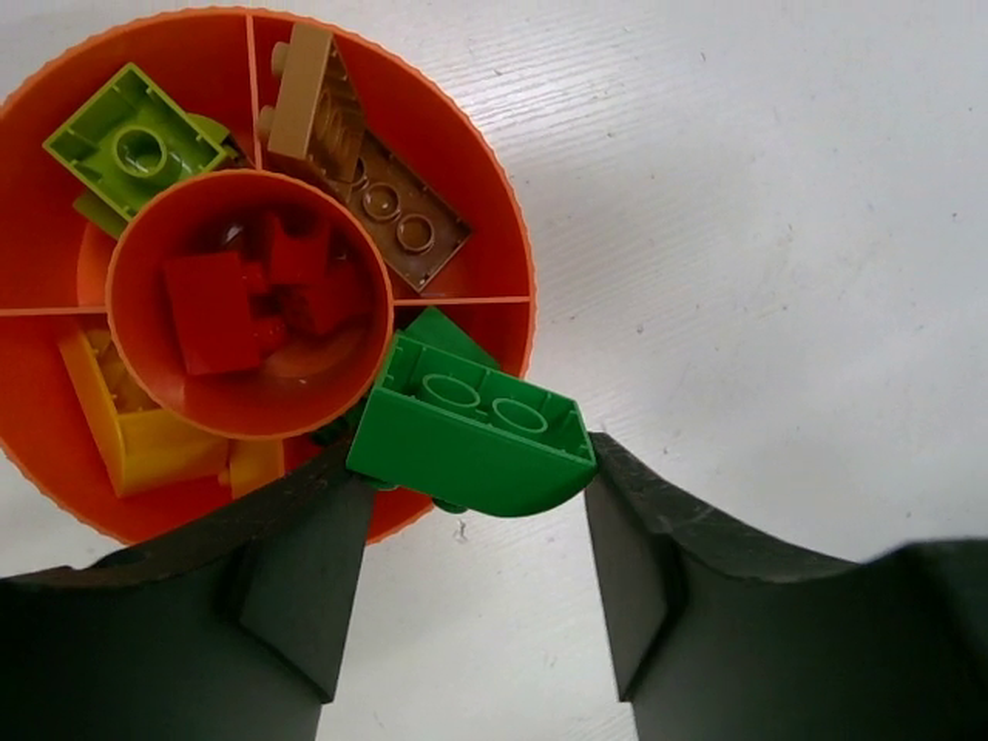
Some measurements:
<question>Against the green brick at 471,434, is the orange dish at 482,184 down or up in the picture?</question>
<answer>up</answer>
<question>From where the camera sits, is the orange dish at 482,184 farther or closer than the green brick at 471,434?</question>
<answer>farther</answer>
